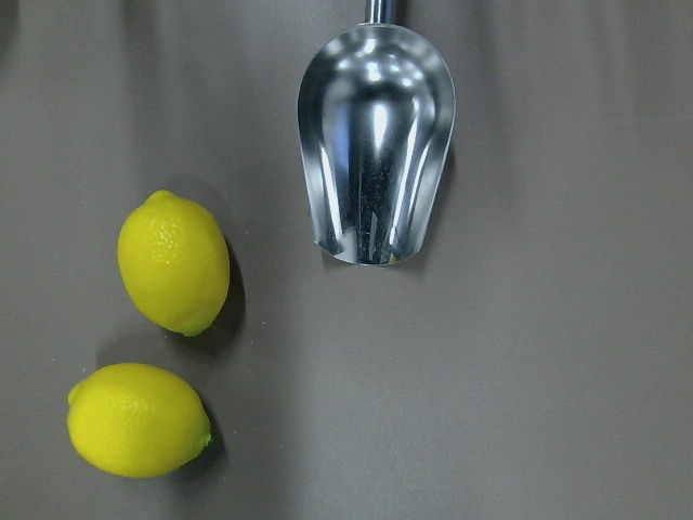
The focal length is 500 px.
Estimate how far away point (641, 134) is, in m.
0.34
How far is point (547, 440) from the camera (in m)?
0.35
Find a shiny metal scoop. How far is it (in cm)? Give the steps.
Position in the image: (376, 96)
Edges: (298, 119), (448, 145)
Size in the image = sqrt((448 - 298)^2 + (145 - 119)^2) = 152 px
True size: about 9.7 cm
Distance from the camera = focal length * true size / size in the image = 500 * 9.7 / 152 = 31.9 cm
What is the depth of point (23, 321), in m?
0.37
